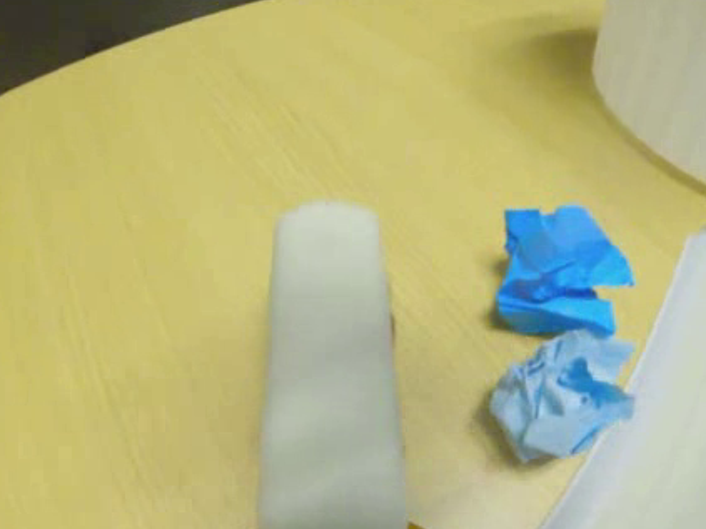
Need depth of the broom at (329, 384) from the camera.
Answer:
roughly 128 millimeters
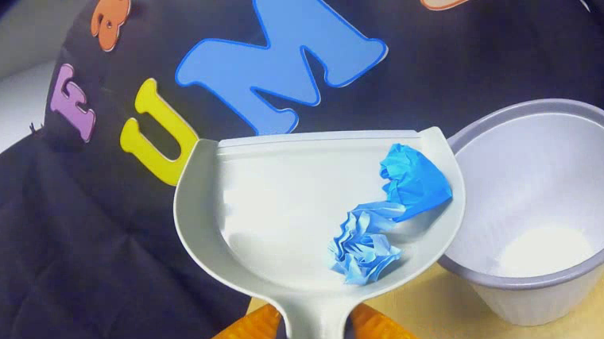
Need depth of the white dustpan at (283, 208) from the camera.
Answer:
roughly 171 millimeters
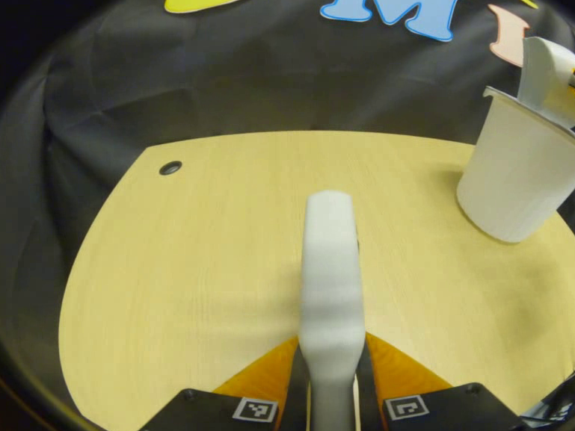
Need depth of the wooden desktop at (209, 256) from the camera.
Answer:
roughly 322 millimeters
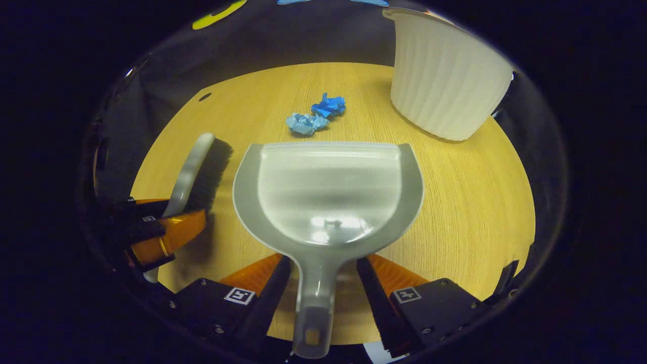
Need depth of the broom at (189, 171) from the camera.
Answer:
roughly 139 millimeters
